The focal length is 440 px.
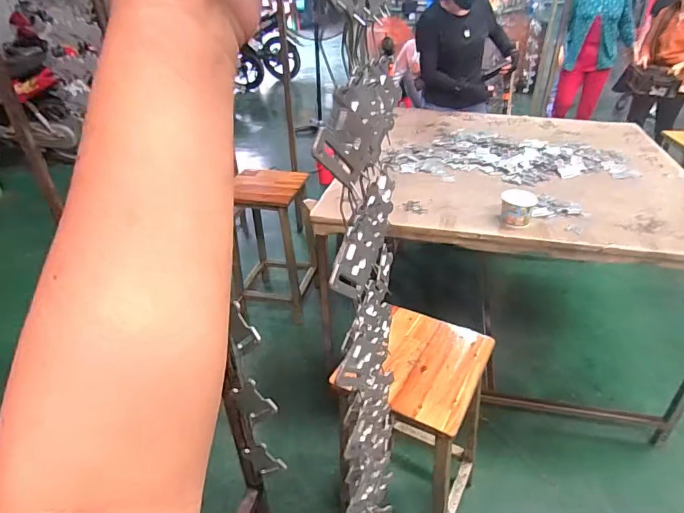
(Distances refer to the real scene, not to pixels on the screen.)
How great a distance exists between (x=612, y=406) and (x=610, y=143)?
1.074m

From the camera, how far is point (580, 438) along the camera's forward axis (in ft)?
4.822

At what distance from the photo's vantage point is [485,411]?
160.0cm

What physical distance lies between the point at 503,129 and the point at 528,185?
563 millimetres

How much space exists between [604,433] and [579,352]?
1.205 ft

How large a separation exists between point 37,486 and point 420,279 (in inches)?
84.94

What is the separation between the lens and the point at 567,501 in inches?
52.40

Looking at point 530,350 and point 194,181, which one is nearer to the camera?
point 194,181

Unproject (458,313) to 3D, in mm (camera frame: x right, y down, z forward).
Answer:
(596, 291, 2198)

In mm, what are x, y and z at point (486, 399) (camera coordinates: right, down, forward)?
(542, 534, 1608)

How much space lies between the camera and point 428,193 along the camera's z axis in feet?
4.557

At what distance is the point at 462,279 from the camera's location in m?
2.180

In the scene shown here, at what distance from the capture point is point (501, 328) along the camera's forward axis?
5.907ft

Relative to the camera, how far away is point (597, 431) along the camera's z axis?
147.1cm

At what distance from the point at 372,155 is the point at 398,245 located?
1908mm

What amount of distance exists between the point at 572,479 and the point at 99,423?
160.4cm

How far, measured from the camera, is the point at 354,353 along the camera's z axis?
35.8cm

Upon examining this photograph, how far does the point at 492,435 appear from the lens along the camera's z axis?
5.070ft

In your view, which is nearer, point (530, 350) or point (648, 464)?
point (648, 464)

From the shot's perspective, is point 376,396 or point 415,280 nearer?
point 376,396

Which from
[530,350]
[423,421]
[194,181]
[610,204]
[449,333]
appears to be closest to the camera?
[194,181]

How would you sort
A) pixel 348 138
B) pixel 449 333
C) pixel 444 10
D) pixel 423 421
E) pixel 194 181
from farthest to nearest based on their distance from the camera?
pixel 444 10
pixel 449 333
pixel 423 421
pixel 348 138
pixel 194 181

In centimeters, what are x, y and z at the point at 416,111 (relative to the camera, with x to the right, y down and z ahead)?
(38.5, -73.7, 220.6)
